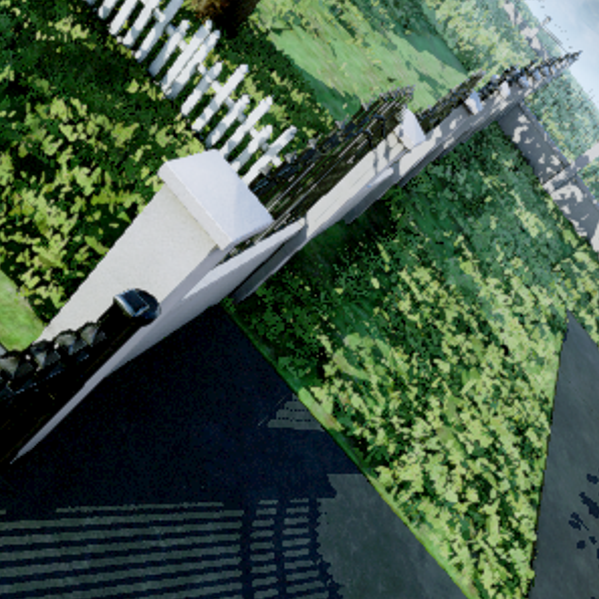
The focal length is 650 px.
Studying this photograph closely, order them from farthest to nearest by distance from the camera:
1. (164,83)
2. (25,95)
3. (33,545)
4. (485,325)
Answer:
(485,325) > (164,83) > (25,95) > (33,545)

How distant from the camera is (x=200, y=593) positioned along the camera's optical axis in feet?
14.9

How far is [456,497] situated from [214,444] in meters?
3.58

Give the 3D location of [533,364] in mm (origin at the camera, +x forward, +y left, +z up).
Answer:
(12491, -4604, -1322)

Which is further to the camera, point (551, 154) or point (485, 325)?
point (551, 154)

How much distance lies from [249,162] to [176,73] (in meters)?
1.31

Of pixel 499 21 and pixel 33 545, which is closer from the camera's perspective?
pixel 33 545

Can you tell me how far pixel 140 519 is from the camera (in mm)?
4605

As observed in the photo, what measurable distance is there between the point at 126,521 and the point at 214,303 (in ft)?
8.74

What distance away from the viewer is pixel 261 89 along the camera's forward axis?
9.89 meters

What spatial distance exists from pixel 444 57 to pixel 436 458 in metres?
18.4

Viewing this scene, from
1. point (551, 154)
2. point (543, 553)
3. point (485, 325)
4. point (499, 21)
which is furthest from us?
point (499, 21)

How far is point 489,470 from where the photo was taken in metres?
8.77

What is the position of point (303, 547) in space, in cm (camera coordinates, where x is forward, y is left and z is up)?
(553, -4, -224)

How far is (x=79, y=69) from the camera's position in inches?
282

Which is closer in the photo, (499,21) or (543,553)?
(543,553)

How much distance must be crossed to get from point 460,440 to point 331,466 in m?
2.94

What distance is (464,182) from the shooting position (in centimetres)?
1661

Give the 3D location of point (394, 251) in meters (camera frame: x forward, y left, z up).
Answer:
(10.87, -1.59, 0.73)

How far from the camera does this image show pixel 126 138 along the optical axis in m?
6.89

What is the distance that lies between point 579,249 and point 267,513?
788 inches

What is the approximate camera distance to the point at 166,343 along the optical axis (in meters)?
5.91

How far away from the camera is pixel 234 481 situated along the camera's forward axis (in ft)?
17.9
